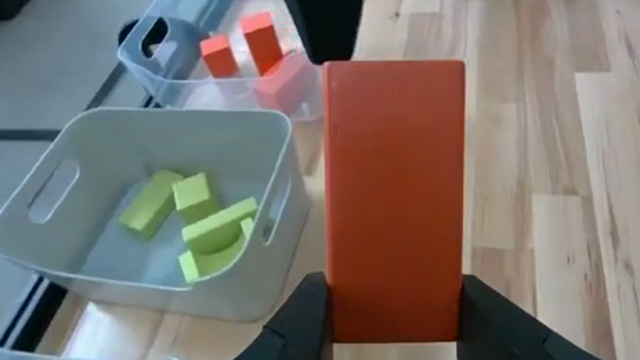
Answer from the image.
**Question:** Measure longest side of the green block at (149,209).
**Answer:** 0.060 meters

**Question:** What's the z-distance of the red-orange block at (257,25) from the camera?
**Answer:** 0.421 meters

